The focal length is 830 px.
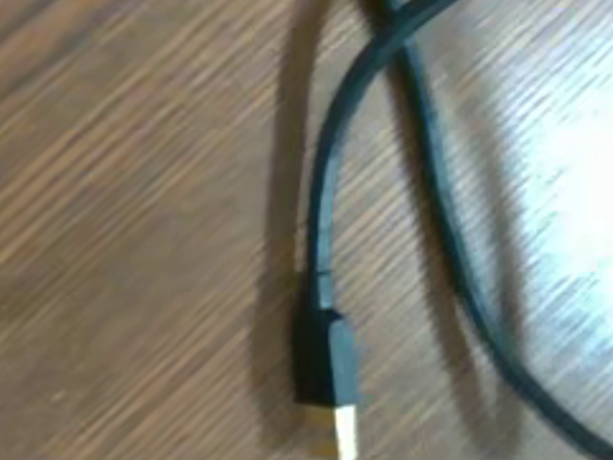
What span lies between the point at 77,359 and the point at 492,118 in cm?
10.8

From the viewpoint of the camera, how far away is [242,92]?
17.9cm

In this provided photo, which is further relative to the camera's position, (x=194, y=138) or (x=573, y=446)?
(x=573, y=446)

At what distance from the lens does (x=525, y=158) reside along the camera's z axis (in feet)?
0.648

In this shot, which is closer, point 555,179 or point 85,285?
point 85,285

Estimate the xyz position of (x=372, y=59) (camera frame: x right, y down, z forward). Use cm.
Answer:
(1.4, -3.7, 18.5)

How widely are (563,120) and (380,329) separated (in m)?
0.066

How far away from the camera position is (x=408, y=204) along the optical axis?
19.0cm

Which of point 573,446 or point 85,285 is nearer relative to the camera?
point 85,285

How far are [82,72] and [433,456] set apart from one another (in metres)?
0.117

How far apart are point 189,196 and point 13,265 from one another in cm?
3.9

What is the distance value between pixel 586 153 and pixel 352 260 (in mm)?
63

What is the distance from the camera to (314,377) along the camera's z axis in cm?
18.1

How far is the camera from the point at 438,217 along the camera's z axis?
191 mm

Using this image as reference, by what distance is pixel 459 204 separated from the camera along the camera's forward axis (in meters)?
0.193

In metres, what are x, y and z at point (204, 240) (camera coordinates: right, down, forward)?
(-0.022, 0.002, 0.178)

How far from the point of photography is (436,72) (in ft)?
0.627

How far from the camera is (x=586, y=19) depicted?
201 mm

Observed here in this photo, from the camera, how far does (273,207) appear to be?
18.2 cm

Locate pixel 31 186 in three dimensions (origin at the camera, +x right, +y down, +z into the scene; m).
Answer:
(-0.057, -0.009, 0.168)

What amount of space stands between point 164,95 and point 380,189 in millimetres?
52
